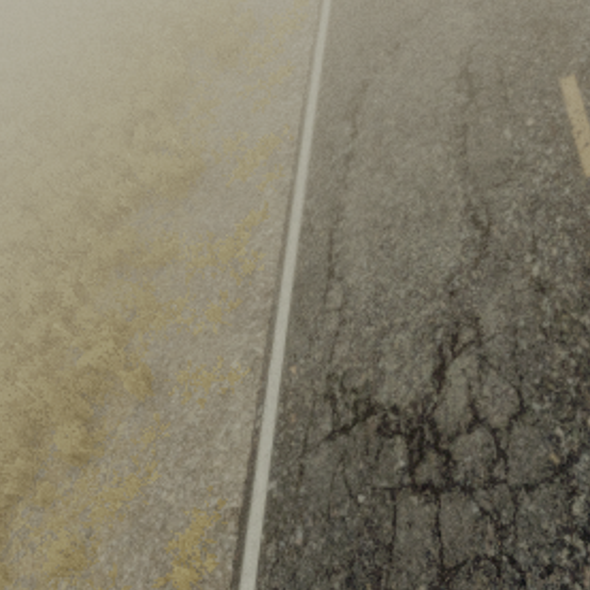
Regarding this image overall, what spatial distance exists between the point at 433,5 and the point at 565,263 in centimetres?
590

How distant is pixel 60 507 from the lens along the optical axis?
26.3 ft

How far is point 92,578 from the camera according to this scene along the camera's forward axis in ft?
23.5

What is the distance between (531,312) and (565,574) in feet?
7.68

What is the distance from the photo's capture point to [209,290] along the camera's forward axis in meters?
9.16

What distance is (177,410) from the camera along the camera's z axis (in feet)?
26.5

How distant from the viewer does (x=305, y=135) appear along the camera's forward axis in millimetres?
10073

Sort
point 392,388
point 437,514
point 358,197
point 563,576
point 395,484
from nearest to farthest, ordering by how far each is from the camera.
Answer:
1. point 563,576
2. point 437,514
3. point 395,484
4. point 392,388
5. point 358,197

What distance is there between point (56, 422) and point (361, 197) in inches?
190

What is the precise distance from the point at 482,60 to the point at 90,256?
626cm

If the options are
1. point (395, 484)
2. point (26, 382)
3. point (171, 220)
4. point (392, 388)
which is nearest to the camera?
point (395, 484)

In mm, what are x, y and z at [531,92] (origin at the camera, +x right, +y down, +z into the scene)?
(2872, -2443, 8009)

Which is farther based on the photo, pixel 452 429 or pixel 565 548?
pixel 452 429

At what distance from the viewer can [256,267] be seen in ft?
29.4

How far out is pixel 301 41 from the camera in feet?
40.4

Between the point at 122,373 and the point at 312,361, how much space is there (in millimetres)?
2661

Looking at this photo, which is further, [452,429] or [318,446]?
[318,446]

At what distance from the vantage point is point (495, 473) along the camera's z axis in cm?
540

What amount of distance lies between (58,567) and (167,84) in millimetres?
9040

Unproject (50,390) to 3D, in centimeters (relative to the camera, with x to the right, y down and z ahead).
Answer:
(-286, 113, 830)

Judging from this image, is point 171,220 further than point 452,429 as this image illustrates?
Yes

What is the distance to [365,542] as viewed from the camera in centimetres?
566

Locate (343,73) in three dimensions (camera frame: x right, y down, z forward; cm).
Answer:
(80, -346, 1057)
